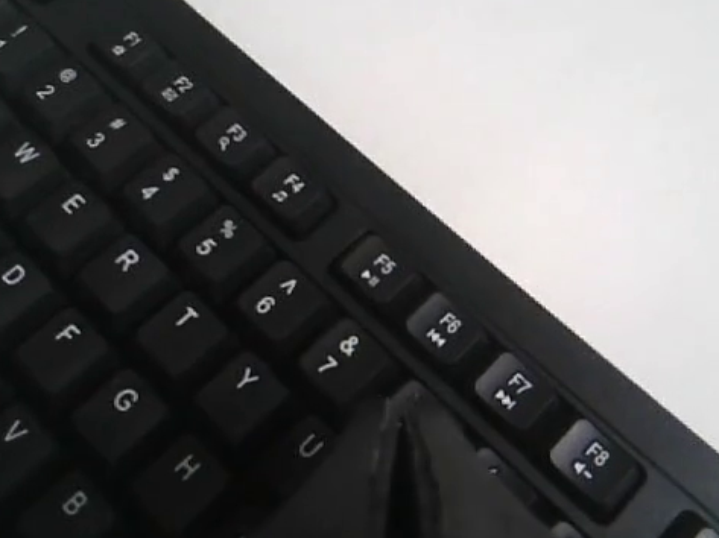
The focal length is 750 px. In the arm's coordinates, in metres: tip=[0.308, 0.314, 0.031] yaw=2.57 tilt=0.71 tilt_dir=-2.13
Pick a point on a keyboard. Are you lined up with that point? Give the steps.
Keyboard: at (166, 280)
Spot straight below the gripper: (396, 502)
Offset right in the image ≈ -0.048 m
Offset up in the image ≈ 0.044 m
Image right, in the arm's axes = (cos(yaw), sin(yaw)) = (cos(2.57), sin(2.57)) = (-0.841, 0.541)
Image up, in the arm's axes = (-sin(yaw), cos(yaw)) = (-0.541, -0.841)
Move = offset right × image right + offset up × image up = -0.048 × (-0.841, 0.541) + 0.044 × (-0.541, -0.841) = (0.017, -0.063) m
New position = tip + move = (0.308, 0.314) + (0.017, -0.063) = (0.325, 0.251) m
Distance to move = √(0.017² + (-0.063)²) = 0.065 m
Lined up (within 0.02 m)? 0.065 ≥ 0.02, so no
